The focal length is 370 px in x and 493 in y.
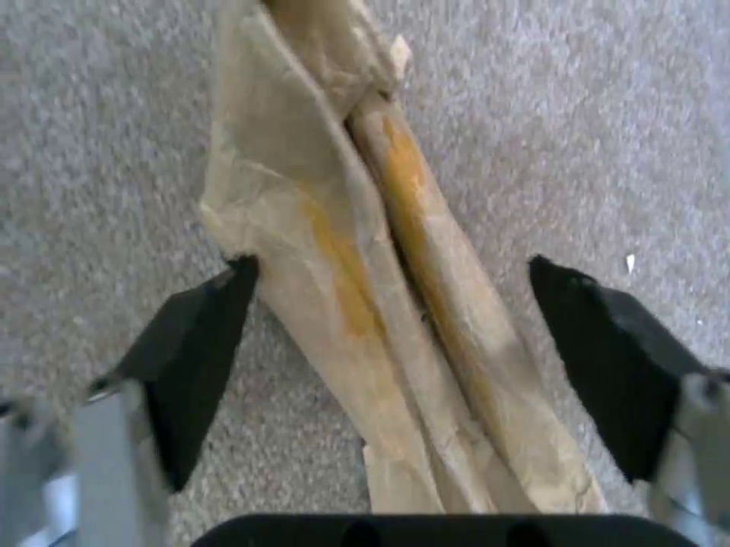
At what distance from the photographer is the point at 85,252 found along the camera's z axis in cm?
10.9

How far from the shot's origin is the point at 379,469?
13.9 centimetres

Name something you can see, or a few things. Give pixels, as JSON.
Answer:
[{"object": "creased paper", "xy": [357, 288]}]

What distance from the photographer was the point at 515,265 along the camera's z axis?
0.165m

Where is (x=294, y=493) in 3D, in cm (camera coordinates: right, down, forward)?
(-2.5, 6.0, 13.3)

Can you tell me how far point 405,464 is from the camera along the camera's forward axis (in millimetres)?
135

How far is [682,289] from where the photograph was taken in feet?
0.683

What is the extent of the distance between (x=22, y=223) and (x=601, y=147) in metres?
0.231

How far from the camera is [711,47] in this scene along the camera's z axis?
211mm

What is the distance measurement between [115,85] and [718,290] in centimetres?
31.1

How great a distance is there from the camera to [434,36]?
148mm

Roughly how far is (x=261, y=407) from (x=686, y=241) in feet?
0.779

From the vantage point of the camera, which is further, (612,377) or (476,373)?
(476,373)

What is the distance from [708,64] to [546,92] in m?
0.123

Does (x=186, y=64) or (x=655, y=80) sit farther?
(x=655, y=80)

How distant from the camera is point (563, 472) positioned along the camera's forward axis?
0.123 m

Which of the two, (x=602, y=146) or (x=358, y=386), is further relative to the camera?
(x=602, y=146)

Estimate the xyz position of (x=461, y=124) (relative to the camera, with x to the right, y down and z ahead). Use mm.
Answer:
(40, -46, 153)
